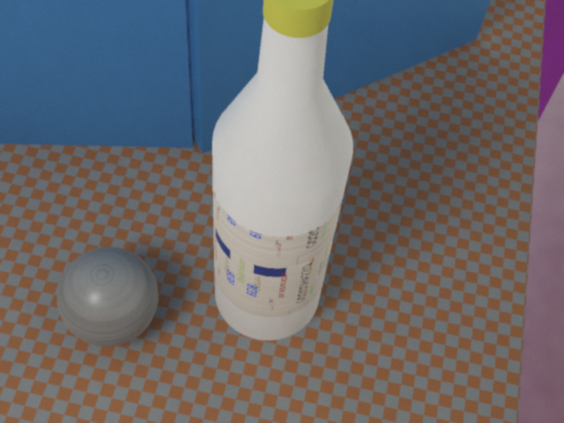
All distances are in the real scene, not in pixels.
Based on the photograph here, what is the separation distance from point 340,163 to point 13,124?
31.5cm

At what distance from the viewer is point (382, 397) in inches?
22.76

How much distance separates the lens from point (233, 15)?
0.56 meters

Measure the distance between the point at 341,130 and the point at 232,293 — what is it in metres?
0.16

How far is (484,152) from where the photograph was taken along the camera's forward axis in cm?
69.0

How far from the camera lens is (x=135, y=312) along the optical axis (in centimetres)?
54.5

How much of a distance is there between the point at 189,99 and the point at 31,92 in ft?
0.37

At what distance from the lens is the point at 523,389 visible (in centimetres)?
119.1

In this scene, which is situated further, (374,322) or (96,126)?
(96,126)

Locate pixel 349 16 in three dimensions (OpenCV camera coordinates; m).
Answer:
(0.050, -0.144, 0.623)

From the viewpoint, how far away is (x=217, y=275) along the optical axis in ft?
1.84

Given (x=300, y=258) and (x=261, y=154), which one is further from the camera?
(x=300, y=258)

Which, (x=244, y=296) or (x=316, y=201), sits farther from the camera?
(x=244, y=296)

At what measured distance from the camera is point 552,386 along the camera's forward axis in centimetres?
106.0

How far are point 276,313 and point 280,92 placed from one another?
0.20 meters

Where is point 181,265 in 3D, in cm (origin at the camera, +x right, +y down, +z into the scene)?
(-7.4, 4.0, 62.1)

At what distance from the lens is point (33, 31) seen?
1.830ft

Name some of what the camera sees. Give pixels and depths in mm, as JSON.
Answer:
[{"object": "ball", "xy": [107, 296], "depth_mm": 536}]
